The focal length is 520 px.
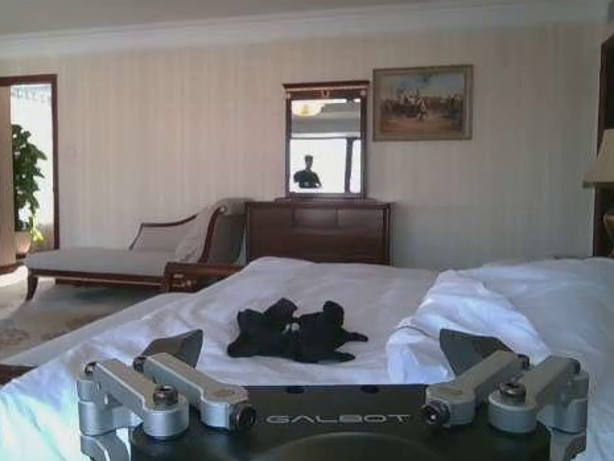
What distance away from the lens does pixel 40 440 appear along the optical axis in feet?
2.915

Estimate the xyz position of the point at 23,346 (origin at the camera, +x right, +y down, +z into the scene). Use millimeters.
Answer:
(-1695, 694, 3059)

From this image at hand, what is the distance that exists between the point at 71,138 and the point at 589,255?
4578mm

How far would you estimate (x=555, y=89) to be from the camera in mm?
3978

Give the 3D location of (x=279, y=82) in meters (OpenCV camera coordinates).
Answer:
(-0.239, -1.263, 4.410)

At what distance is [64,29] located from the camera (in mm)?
4677

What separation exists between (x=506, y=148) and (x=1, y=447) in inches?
155.41

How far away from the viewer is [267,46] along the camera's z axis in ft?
14.450

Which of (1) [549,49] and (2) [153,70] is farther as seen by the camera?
(2) [153,70]

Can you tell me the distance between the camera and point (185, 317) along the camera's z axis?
1440mm

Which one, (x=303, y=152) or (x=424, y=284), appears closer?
(x=424, y=284)

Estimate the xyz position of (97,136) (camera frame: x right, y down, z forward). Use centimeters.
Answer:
(-196.3, -87.8, 478.5)

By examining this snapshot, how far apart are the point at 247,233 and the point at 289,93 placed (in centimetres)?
123.9

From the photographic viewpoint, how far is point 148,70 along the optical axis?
463.6cm

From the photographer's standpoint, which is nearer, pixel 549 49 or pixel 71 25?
pixel 549 49

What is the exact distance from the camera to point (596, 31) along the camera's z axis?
3.884 meters

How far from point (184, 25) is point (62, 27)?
1.147m

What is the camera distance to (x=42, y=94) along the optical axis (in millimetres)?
4984

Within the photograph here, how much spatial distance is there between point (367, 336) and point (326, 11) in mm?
3610

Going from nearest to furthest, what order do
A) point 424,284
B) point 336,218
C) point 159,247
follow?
point 424,284, point 336,218, point 159,247

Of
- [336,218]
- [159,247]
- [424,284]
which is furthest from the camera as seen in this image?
[159,247]

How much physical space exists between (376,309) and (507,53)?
3.234 metres

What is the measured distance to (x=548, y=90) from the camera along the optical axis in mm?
3988
